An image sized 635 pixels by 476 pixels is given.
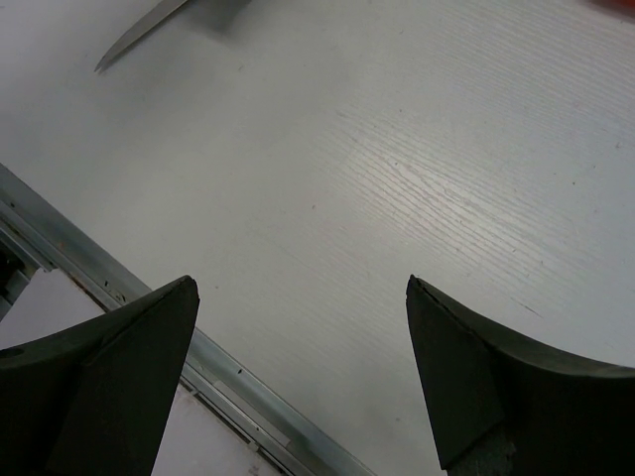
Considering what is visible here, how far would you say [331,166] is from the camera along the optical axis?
1.014 feet

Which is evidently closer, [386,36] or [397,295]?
[397,295]

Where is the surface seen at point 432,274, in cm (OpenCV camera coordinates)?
(8.3, 2.2, 28.1)

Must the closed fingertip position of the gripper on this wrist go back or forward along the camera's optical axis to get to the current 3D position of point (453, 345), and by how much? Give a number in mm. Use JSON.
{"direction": "back", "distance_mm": 50}

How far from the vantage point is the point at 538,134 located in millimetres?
278

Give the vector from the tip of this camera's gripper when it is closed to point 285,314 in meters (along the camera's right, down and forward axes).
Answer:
(-0.019, 0.038, 0.152)

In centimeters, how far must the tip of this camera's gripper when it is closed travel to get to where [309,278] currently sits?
15.2

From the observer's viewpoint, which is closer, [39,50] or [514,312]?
[514,312]

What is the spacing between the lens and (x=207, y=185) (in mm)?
332

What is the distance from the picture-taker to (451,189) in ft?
0.938

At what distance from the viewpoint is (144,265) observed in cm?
33.6

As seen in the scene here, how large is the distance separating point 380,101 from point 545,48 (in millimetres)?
125

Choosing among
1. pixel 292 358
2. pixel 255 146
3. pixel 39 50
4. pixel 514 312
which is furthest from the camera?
pixel 39 50

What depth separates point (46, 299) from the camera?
1.147 feet

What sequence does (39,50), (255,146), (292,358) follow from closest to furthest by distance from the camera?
(292,358), (255,146), (39,50)

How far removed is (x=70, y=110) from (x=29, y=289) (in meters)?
0.176

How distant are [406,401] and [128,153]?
1.041ft

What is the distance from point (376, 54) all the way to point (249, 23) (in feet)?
0.398

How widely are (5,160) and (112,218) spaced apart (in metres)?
0.150

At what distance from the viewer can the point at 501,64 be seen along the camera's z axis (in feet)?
0.953

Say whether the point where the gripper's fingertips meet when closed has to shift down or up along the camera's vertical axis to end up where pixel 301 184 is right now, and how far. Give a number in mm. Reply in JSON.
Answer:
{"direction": "up", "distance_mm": 64}

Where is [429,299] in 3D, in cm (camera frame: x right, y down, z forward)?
(3.5, 1.8, 12.2)

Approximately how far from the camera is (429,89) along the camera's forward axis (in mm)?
300

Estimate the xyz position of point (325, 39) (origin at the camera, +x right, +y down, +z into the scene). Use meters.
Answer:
(0.007, -0.173, 0.326)

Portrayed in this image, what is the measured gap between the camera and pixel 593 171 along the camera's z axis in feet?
0.874

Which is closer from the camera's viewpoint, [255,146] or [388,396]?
[388,396]

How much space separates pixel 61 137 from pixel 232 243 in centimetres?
21.7
